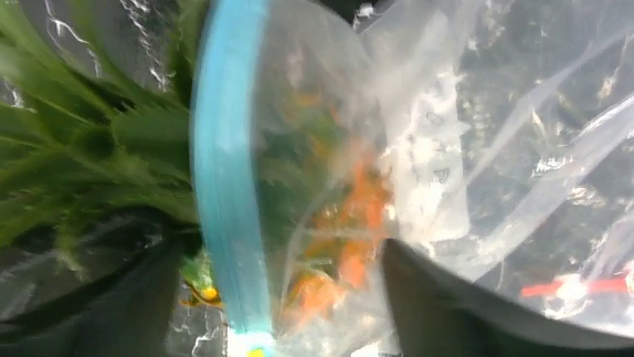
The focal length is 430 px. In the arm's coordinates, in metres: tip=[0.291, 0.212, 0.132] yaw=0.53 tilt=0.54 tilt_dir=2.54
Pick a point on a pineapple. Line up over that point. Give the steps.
Pineapple: at (93, 147)
Spot straight below the gripper: (332, 149)
Offset right in the picture ≈ -0.044 m
Offset up in the picture ≈ 0.041 m
Picture right, in the arm's axes = (cos(yaw), sin(yaw)) = (cos(0.53), sin(0.53)) = (0.863, 0.506)
Picture up, in the arm's axes = (-sin(yaw), cos(yaw)) = (-0.506, 0.863)
Move = offset right × picture right + offset up × picture up = -0.044 × (0.863, 0.506) + 0.041 × (-0.506, 0.863) = (-0.059, 0.013) m
New position = tip + move = (0.291, 0.212) + (-0.059, 0.013) = (0.232, 0.225) m
Distance to move = √((-0.059)² + 0.013²) = 0.060 m
Lined up before the move (within 0.02 m)? 0.060 ≥ 0.02, so no
